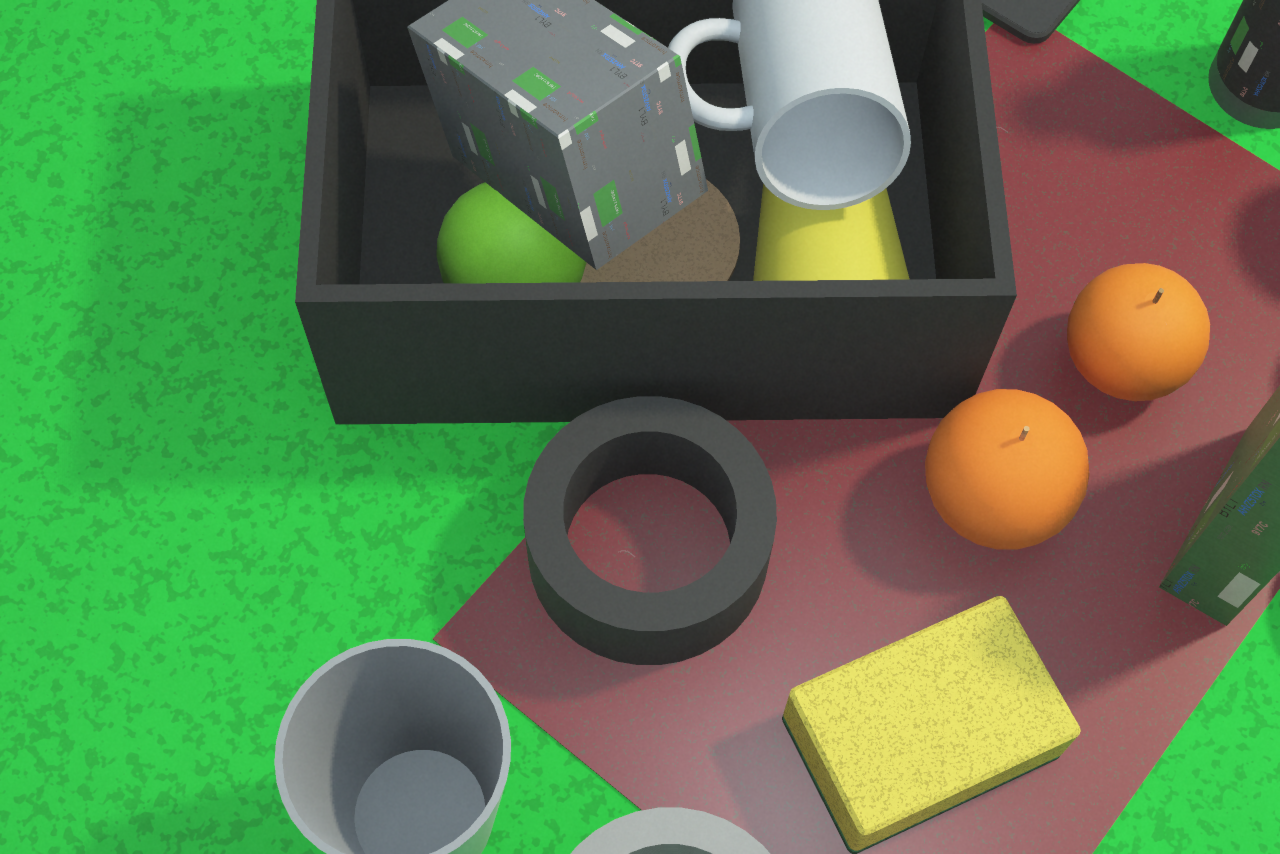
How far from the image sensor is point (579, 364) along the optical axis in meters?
0.801

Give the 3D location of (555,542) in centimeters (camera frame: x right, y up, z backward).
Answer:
(-3.7, -5.0, -77.9)

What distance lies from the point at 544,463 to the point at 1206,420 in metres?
0.321

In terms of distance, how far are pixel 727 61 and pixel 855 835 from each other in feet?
1.306

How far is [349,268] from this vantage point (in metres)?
0.848

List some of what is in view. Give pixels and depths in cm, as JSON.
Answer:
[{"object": "box", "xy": [564, 116], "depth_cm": 73.1}]

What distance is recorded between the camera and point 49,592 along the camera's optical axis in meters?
0.818

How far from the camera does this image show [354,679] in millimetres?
710

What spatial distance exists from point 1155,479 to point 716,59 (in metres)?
0.302

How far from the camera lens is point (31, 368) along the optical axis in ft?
2.839

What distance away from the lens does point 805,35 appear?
0.785 meters

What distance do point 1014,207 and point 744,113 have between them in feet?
0.623

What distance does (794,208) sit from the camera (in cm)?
82.6

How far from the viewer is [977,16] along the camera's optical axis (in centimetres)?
81.1

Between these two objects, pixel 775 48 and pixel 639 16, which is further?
pixel 639 16

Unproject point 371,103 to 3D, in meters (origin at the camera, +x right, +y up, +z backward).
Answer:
(-0.138, 0.167, -0.927)

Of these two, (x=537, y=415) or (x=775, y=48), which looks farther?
(x=537, y=415)

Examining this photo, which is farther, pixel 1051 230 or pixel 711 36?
pixel 1051 230
